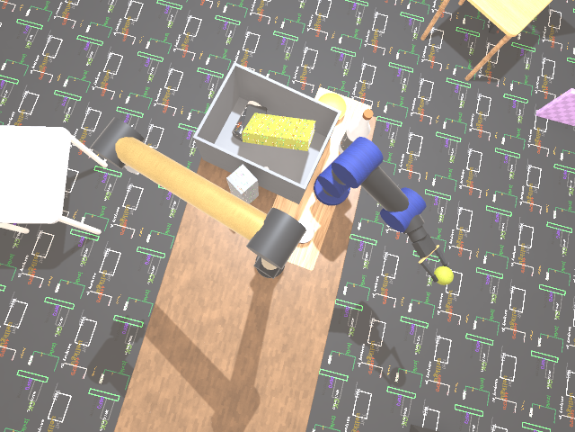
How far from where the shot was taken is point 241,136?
54.96 inches

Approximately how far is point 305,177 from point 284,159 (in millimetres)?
108

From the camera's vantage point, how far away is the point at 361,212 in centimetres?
223.8

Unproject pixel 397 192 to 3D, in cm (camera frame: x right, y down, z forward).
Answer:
(34.2, -7.4, 120.8)

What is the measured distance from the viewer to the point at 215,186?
787mm

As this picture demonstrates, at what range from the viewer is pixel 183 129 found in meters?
2.268

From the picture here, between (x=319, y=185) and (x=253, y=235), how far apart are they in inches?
29.63

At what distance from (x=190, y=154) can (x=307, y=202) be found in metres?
1.050

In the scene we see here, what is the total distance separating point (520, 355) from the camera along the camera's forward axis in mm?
2140

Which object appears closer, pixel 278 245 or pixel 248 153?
pixel 278 245

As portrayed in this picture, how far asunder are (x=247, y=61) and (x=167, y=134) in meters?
0.662

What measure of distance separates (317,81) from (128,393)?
1.915m

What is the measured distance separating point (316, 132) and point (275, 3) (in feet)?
4.607

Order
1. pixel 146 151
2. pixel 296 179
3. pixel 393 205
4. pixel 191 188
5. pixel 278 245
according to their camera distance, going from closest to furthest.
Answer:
pixel 278 245
pixel 191 188
pixel 146 151
pixel 393 205
pixel 296 179

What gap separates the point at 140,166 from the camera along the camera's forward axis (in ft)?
2.749

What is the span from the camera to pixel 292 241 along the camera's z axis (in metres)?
0.716

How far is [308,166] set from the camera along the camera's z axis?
1490 mm

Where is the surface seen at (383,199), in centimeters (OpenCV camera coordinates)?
(29.5, -5.1, 120.1)

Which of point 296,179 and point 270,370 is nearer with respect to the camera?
point 270,370

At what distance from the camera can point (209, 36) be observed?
239.1 cm

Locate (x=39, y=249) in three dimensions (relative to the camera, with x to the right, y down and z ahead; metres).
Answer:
(-1.330, 0.181, 2.090)

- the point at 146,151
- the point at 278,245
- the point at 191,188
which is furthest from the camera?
the point at 146,151
